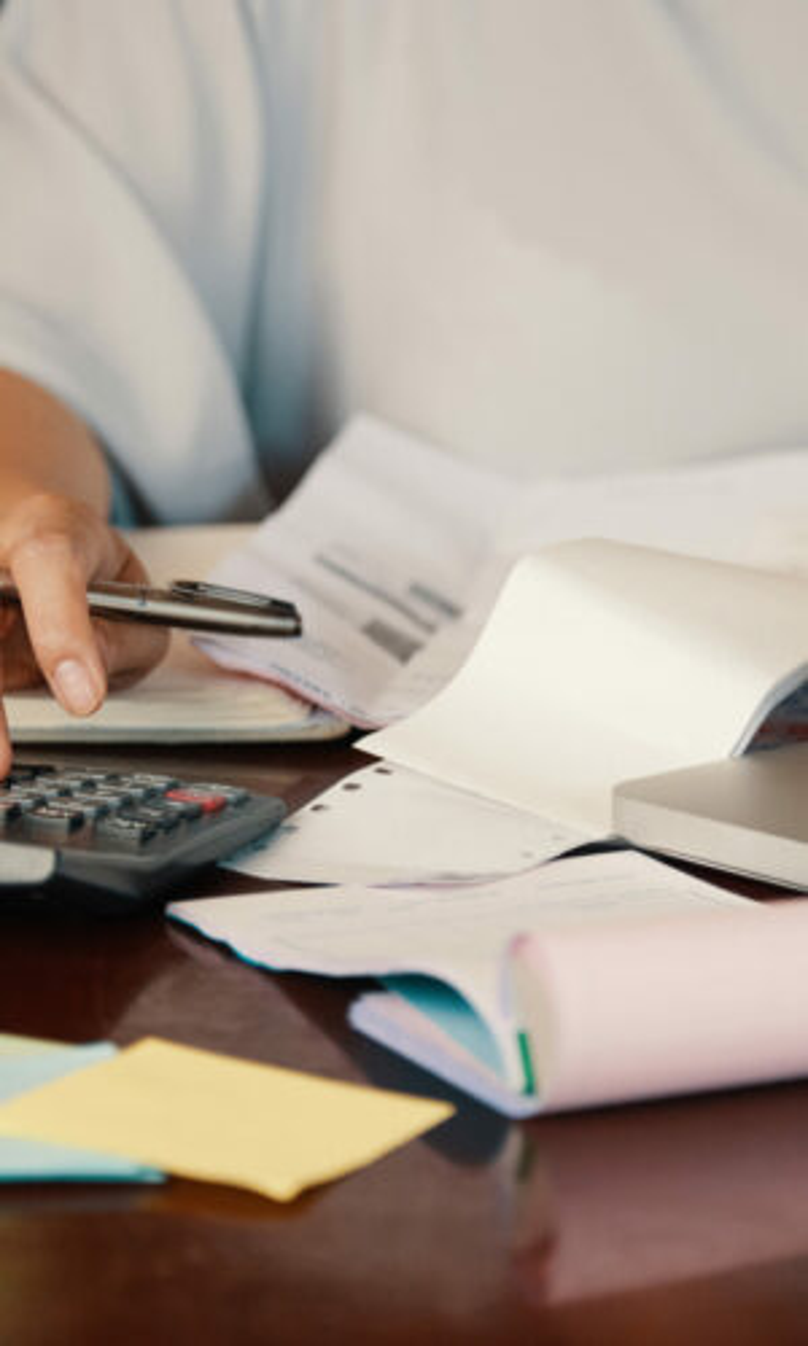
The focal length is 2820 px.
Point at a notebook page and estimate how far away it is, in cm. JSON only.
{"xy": [445, 927], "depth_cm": 67.4}
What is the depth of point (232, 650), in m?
0.966
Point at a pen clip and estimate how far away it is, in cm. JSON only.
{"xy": [230, 596], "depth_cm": 94.3}
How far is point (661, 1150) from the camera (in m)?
0.586
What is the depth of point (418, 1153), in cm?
58.3
